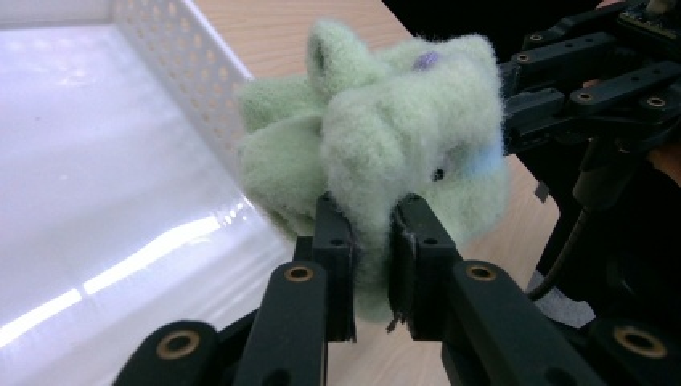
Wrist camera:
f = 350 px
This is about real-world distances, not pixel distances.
Please give distance of the spot at [368, 197] from the spot at [550, 118].
=> about 99 mm
Please give distance of the spot at [220, 89] from the spot at [559, 53].
=> about 205 mm
Please give distance of the spot at [497, 254] from the spot at [426, 224].
=> about 362 mm
Which has the larger depth value, the spot at [559, 53] or the spot at [220, 89]?
=> the spot at [220, 89]
Compare the spot at [368, 197] with the spot at [61, 332]: which one is closer to the camera?
=> the spot at [368, 197]
Report the depth value at the spot at [426, 224].
=> about 81 mm
